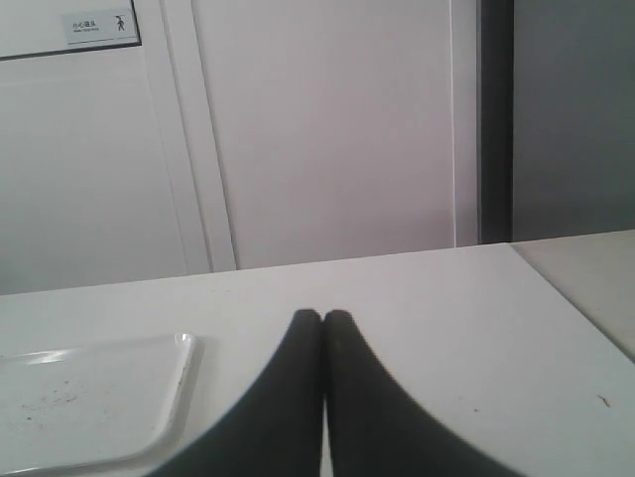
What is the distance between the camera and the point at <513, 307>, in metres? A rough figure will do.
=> 0.56 metres.
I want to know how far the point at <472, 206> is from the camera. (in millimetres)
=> 827 millimetres.
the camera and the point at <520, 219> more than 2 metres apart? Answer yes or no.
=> No.
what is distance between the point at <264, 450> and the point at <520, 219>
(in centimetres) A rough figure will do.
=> 86 centimetres.
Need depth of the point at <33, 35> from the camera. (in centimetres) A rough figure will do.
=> 76 centimetres.
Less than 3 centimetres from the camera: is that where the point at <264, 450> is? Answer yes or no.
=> No.
